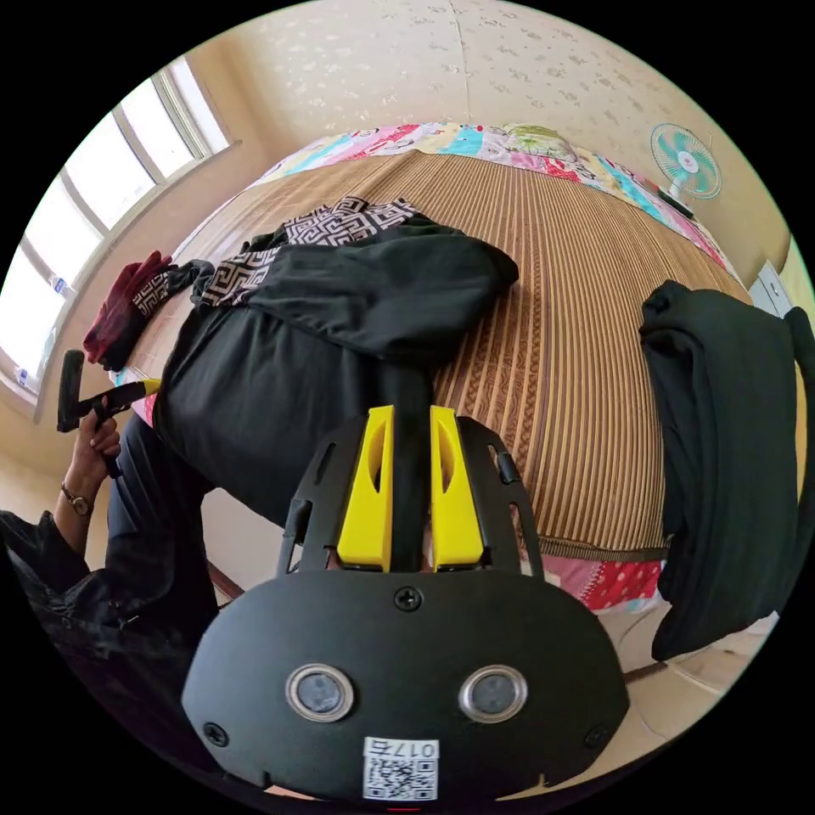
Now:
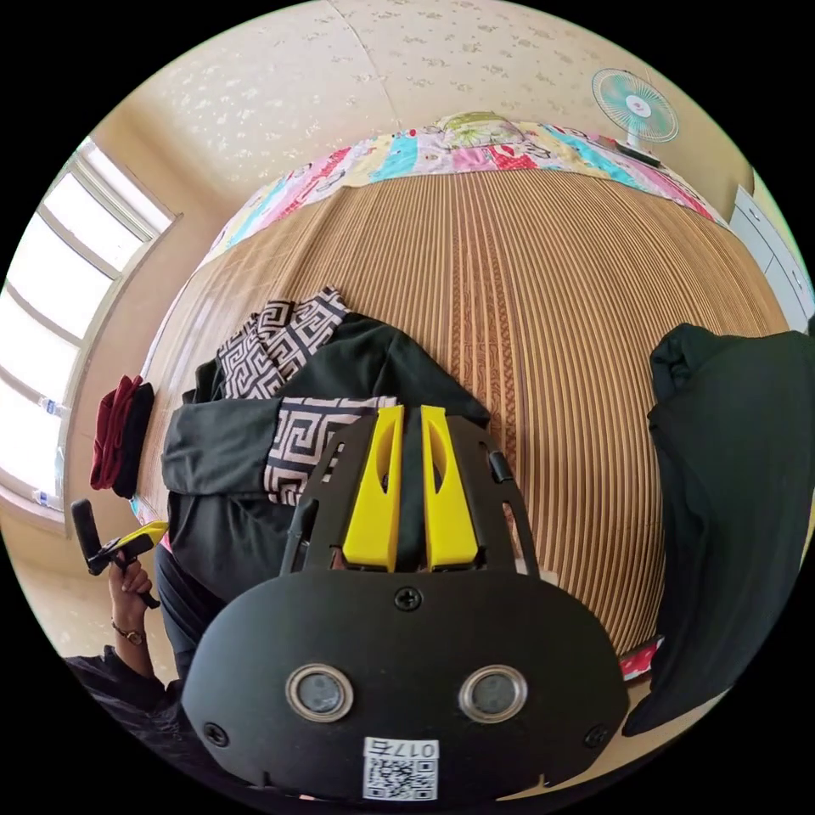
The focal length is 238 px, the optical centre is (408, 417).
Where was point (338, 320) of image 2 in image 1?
[410, 215]
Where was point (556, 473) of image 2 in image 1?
[571, 324]
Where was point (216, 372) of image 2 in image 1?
[273, 240]
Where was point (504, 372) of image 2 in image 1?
[534, 265]
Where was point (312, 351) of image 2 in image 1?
[384, 228]
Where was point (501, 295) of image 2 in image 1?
[534, 231]
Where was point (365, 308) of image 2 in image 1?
[431, 216]
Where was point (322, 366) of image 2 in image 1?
[393, 234]
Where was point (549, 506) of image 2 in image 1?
[568, 343]
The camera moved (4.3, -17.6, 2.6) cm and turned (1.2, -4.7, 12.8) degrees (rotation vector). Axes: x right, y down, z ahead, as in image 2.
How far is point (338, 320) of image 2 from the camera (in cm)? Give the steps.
In image 1: (410, 215)
Lens distortion: too large to triangulate
Depth by eye: about 26.3 cm
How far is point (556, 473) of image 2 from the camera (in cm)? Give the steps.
In image 1: (571, 324)
Lens distortion: too large to triangulate
Depth by eye: about 17.0 cm
